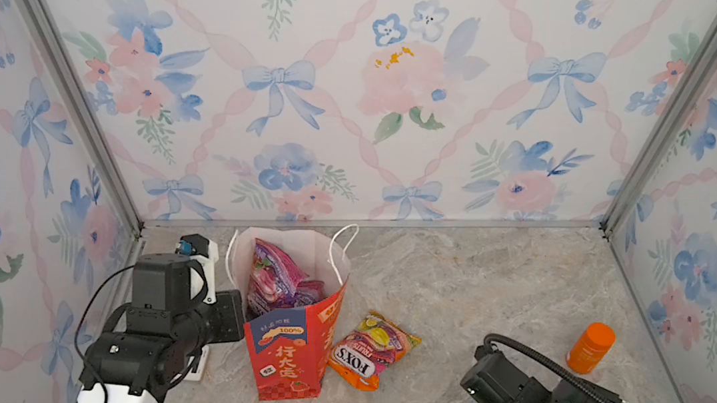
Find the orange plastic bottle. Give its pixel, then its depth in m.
(586, 354), 0.928 m
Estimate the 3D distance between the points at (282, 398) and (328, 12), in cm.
70.8
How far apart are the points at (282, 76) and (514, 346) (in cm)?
70.0
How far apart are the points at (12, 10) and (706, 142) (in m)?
1.266
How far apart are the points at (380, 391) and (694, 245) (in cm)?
68.0
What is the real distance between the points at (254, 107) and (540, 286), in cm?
73.4
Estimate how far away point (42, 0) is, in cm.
85.9
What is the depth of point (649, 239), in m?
1.126
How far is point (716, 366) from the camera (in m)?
0.927
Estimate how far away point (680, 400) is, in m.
0.989
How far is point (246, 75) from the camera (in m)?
0.978
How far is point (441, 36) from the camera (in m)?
0.923
